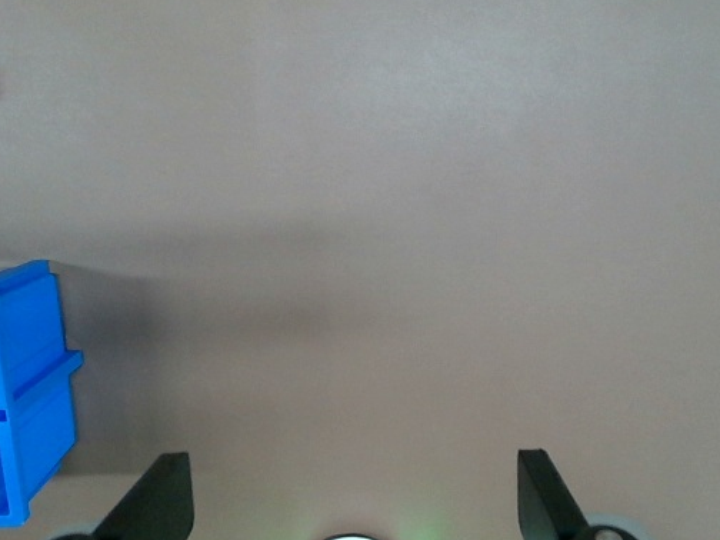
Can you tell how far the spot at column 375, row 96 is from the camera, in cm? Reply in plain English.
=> From the viewpoint of this photo, the spot at column 375, row 96 is 62.9 centimeters away.
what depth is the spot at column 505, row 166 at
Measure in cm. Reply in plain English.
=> Relative to the camera, the spot at column 505, row 166 sits at a depth of 64.4 centimeters.
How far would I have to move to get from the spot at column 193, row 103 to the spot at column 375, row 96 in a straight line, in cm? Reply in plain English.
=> The spot at column 193, row 103 and the spot at column 375, row 96 are 20.7 centimeters apart.
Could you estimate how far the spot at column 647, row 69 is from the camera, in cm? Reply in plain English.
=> Measured from the camera, the spot at column 647, row 69 is 61.3 centimeters away.
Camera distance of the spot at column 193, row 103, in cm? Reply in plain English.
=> The spot at column 193, row 103 is at a depth of 63.5 centimeters.
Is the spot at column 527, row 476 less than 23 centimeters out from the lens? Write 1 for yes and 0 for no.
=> 1
